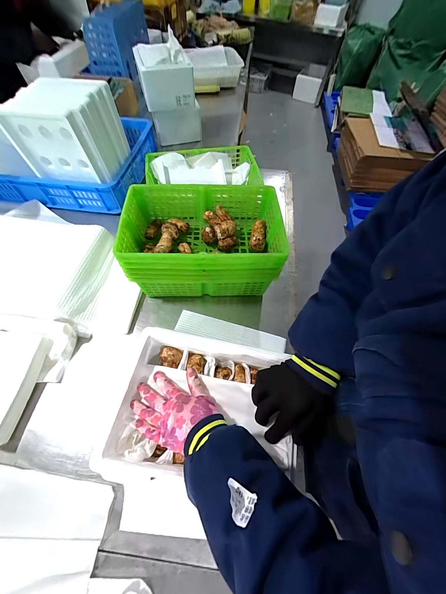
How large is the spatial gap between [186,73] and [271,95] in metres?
1.766

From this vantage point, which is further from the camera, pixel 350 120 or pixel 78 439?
pixel 350 120

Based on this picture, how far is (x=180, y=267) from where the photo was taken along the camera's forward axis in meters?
0.473

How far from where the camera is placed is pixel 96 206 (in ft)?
2.400

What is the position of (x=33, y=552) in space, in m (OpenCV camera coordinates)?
(-0.287, 0.388, 0.355)

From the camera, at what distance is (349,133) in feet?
5.099

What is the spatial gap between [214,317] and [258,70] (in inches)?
93.75

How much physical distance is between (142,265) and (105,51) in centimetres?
93.3

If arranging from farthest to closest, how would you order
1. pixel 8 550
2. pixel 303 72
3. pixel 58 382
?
pixel 303 72 > pixel 58 382 > pixel 8 550

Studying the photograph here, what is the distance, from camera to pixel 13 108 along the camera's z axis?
0.533 metres

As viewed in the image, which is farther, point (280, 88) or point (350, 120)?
point (280, 88)

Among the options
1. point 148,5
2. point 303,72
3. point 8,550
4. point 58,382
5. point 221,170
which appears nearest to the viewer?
point 8,550

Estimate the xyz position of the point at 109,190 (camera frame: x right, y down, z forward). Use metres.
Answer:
(-0.325, -0.306, 0.672)

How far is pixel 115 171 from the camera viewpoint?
683mm

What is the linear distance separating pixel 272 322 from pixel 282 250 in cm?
19.2

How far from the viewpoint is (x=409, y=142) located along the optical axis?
59.78 inches

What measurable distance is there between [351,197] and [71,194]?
170.9 cm

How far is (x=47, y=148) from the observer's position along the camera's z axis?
605 millimetres

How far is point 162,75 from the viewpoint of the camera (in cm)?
71.2

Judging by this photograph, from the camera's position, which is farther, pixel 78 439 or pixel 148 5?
pixel 148 5

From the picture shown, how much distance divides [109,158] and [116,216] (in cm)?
15.7

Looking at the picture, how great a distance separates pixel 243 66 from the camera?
3.477ft

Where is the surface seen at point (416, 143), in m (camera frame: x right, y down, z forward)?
(1.250, -0.990, 1.508)
